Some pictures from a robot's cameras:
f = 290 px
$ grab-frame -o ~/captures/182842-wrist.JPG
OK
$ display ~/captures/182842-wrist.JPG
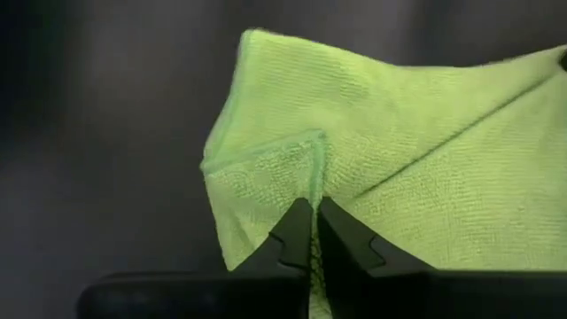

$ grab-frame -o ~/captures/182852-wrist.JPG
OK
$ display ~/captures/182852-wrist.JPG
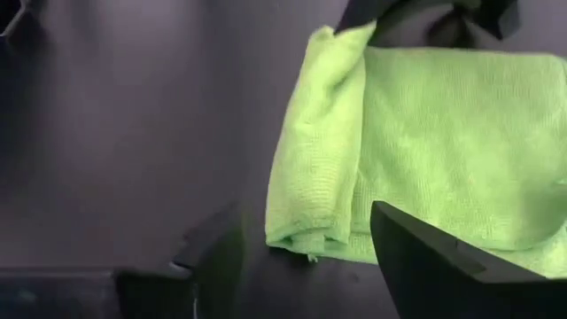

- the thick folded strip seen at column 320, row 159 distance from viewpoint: 0.146 metres
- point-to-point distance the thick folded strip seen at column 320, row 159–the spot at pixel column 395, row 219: 0.064 metres
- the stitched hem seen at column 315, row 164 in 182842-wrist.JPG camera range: 0.124 metres
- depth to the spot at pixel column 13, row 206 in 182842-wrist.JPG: 0.164 metres
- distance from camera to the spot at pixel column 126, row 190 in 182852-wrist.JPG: 0.185 metres
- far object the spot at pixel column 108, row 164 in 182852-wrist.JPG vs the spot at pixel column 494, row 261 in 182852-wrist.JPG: the spot at pixel column 108, row 164 in 182852-wrist.JPG
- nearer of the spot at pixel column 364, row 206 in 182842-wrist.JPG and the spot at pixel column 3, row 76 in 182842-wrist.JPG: the spot at pixel column 364, row 206 in 182842-wrist.JPG
